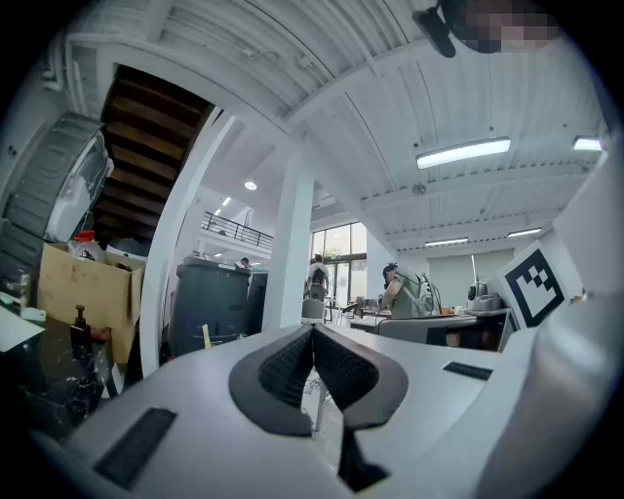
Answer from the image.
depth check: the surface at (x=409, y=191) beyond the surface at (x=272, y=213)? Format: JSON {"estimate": false}
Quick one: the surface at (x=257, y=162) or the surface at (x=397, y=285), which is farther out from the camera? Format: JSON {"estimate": "surface at (x=257, y=162)"}
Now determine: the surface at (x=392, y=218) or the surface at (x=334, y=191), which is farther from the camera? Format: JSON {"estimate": "surface at (x=392, y=218)"}
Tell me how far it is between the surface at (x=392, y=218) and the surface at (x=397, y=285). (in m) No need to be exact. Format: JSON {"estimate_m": 2.5}
